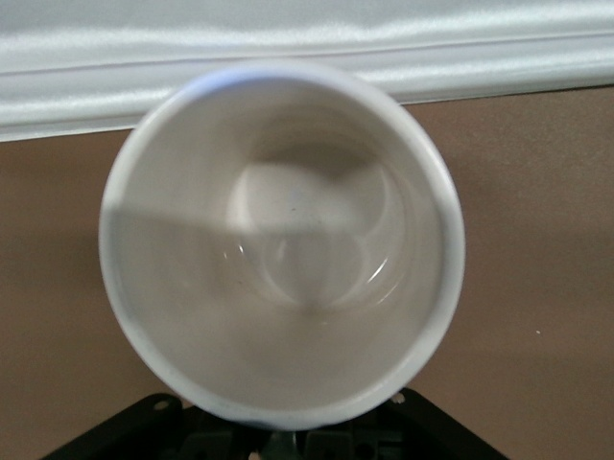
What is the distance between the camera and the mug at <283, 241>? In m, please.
0.176
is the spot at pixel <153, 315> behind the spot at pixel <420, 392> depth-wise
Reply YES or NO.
NO
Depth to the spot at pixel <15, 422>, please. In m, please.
0.200
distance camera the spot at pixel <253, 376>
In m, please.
0.114
